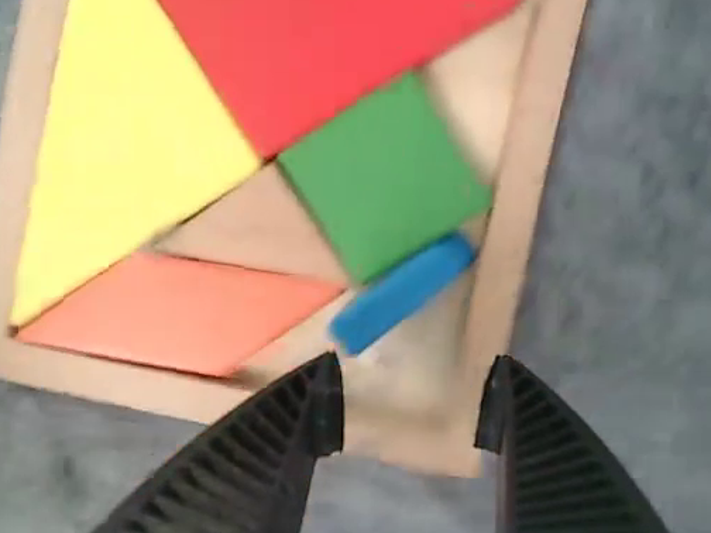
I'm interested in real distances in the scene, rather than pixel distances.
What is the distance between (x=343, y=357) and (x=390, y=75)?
7.0 cm

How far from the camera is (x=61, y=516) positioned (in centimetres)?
17.1

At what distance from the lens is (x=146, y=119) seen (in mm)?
159

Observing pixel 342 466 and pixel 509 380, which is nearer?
pixel 509 380

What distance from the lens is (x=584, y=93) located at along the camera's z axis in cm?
15.2

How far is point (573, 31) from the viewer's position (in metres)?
0.15

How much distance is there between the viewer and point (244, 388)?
0.16 metres

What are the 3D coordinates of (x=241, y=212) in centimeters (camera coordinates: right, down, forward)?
(-2.8, -1.3, 15.9)

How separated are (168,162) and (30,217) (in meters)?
0.04

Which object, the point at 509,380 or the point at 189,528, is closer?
the point at 189,528

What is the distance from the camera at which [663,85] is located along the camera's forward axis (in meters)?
0.15

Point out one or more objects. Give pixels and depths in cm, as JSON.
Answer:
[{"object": "green square", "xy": [383, 176], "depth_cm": 15.5}, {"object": "orange parallelogram", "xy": [182, 310], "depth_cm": 16.1}, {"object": "square wooden tray", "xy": [545, 148], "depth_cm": 15.2}, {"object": "red triangle", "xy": [302, 28], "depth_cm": 15.5}, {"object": "yellow triangle", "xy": [126, 150], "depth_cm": 16.0}]

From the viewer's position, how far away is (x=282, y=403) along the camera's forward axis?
112 mm

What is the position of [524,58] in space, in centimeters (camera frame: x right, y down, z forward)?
(4.0, -5.0, 15.3)

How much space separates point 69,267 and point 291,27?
81 millimetres

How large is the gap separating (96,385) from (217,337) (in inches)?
1.31

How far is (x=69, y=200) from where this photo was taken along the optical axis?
0.16 meters

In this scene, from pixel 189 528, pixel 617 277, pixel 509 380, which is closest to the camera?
pixel 189 528
